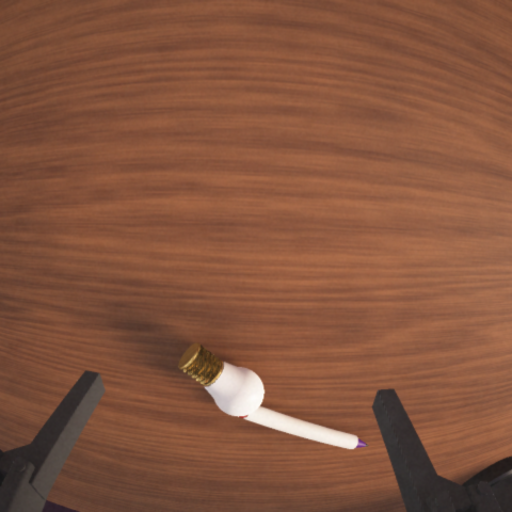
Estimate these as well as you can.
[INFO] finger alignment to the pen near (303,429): 0.031 m to the right, 0.047 m down
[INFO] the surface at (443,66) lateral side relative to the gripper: right
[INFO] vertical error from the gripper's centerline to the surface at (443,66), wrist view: 0.126 m up
